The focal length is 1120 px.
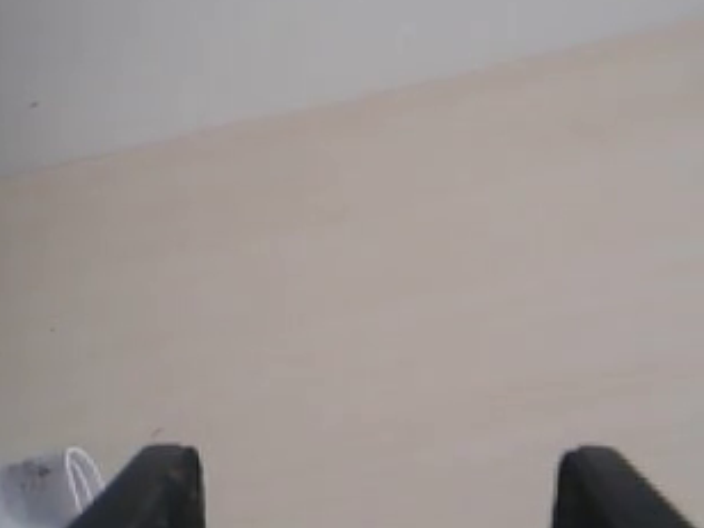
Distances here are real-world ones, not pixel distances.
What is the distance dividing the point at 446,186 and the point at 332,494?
22.6cm

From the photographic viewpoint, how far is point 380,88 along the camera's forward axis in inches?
28.05

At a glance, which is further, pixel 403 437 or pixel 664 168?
pixel 664 168

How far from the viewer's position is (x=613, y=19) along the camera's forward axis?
70.2 cm

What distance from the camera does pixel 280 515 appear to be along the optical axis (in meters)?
0.41

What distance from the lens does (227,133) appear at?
70.8 centimetres

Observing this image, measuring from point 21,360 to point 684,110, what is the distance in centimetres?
36.9

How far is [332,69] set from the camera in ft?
2.30

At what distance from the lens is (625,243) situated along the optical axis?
20.23 inches

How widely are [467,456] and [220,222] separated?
24.3 centimetres

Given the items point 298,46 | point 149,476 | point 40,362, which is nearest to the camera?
point 149,476

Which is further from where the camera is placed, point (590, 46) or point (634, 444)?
point (590, 46)

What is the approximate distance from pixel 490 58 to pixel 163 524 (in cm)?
63.8

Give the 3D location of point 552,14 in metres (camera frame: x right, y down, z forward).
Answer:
(0.125, -0.156, 0.696)

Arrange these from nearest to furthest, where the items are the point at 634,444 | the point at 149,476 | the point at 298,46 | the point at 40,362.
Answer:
1. the point at 149,476
2. the point at 634,444
3. the point at 40,362
4. the point at 298,46

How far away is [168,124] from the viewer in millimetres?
713

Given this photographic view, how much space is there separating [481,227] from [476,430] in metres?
0.15

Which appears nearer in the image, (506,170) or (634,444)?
(634,444)

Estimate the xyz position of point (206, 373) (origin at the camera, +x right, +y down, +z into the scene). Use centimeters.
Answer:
(-6.3, 4.8, 49.6)

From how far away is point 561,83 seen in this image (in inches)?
26.56

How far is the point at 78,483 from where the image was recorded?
43.4cm

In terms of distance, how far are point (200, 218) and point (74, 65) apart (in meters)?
0.14

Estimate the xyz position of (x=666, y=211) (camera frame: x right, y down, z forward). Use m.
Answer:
(0.149, -0.025, 0.529)
